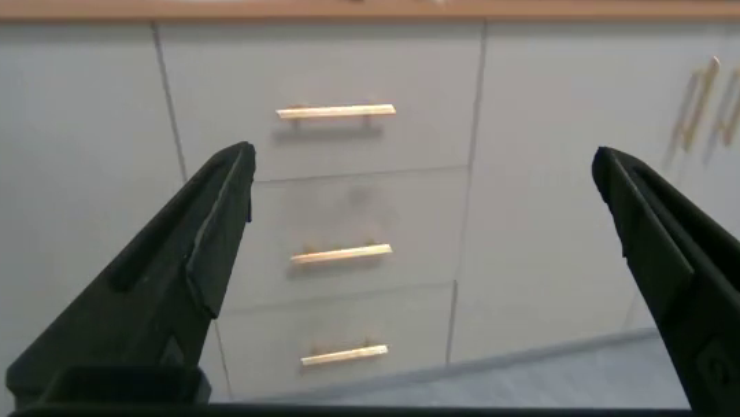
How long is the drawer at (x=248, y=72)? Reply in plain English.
About 15.4 inches.
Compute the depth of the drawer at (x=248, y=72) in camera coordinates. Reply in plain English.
Around 21.3 inches.
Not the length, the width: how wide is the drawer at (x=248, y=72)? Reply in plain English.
I'd say 7.9 inches.
